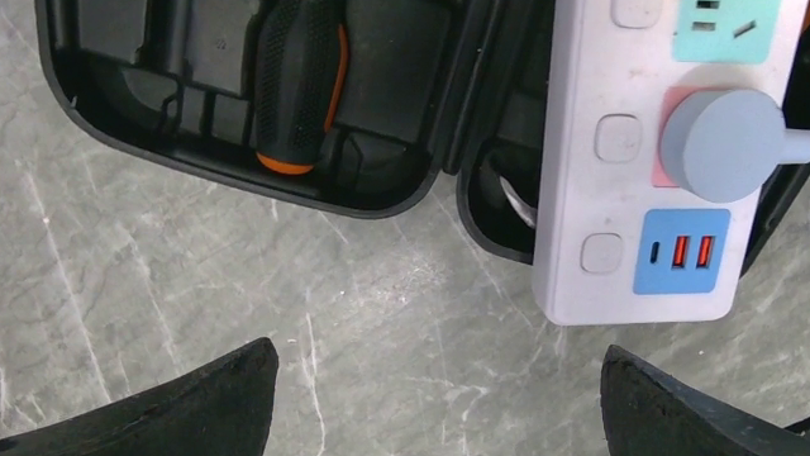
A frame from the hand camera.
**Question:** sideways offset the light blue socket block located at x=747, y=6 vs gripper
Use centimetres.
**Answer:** right by 10

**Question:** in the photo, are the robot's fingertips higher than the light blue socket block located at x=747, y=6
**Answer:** no

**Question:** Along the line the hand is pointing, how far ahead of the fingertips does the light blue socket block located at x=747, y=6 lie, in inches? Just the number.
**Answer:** 4

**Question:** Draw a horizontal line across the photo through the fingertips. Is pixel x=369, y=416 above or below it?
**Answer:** below

